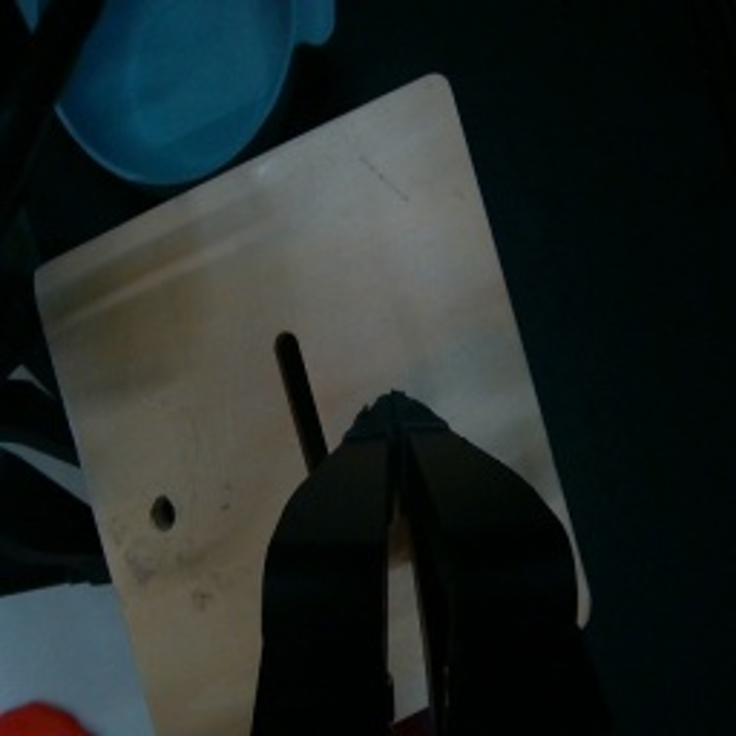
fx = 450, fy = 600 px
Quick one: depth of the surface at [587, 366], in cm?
about 25.0 centimetres
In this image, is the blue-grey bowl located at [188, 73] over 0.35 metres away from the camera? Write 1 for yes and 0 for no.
0
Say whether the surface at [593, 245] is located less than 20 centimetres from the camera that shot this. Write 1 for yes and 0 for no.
0
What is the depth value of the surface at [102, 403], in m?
about 0.149 metres
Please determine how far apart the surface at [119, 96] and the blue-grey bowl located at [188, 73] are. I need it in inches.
about 1.4 inches
